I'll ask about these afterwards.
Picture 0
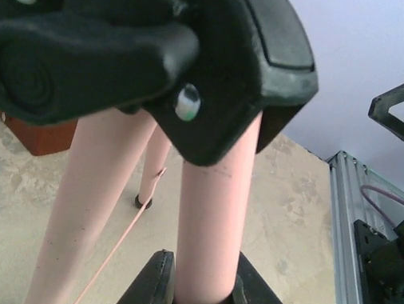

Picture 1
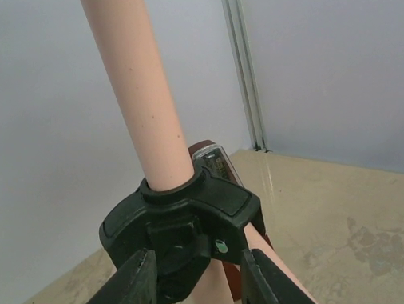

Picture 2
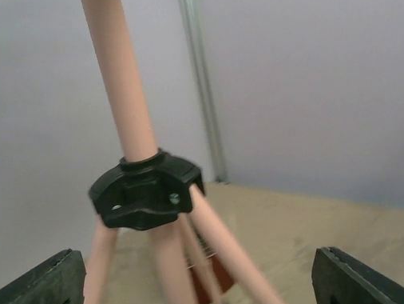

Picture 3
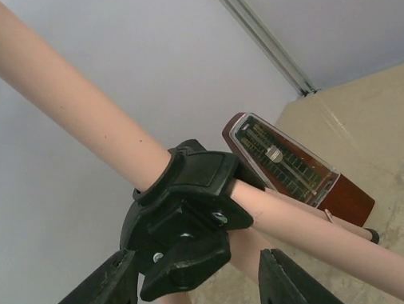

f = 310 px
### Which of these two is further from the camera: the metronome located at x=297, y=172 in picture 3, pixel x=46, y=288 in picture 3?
pixel x=46, y=288 in picture 3

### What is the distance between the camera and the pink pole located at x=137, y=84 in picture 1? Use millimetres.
101mm

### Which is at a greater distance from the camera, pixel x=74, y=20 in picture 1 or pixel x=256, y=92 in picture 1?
pixel x=256, y=92 in picture 1

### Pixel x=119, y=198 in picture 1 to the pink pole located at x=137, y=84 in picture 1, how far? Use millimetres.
529mm

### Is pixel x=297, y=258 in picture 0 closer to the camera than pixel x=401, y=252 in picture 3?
no

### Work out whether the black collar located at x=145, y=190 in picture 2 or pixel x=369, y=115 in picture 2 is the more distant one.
pixel x=369, y=115 in picture 2

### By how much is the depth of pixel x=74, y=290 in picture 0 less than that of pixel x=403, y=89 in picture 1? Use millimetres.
291mm

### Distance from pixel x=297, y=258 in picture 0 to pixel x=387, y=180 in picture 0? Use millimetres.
465mm

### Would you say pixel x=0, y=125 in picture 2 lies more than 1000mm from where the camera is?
no

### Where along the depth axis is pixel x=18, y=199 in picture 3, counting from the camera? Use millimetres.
465mm

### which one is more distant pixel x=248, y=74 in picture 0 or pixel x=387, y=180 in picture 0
pixel x=387, y=180 in picture 0

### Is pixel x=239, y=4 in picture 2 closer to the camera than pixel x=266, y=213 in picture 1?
no

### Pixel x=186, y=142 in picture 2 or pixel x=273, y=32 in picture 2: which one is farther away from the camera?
pixel x=186, y=142 in picture 2

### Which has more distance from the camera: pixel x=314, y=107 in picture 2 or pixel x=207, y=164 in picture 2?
pixel x=207, y=164 in picture 2

